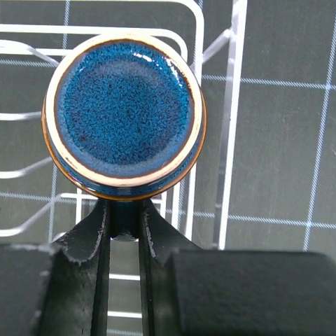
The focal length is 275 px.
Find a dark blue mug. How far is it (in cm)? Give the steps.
Pixel: (124, 115)
Edge pixels: (124, 32), (124, 201)
Apparent span = 201 - 32 = 169 px
True span ≈ 6.4 cm
Depth = focal length * true span / apparent span = 275 * 6.4 / 169 = 10.4 cm
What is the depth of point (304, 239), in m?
0.218
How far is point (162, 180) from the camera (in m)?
0.103
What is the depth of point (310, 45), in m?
0.210
